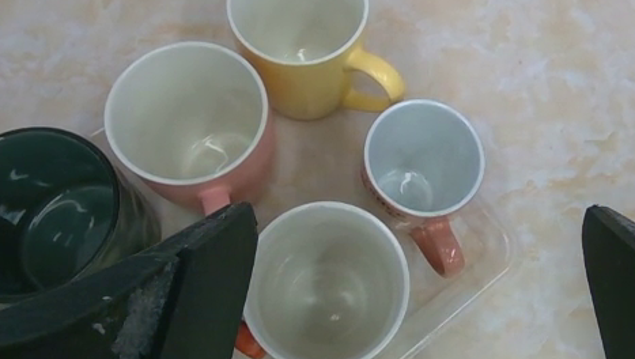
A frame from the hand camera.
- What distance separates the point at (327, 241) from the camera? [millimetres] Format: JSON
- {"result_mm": 350}
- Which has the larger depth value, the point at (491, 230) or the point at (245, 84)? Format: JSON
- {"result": "point at (491, 230)"}
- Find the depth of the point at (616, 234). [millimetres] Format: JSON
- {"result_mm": 115}
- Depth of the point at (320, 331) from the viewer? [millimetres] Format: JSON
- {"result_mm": 381}
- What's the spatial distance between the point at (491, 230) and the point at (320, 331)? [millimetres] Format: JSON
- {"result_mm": 133}
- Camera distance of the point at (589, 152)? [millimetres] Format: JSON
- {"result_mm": 411}
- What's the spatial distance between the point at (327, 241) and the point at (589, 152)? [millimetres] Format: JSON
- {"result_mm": 212}
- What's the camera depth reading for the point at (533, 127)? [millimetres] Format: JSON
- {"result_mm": 419}
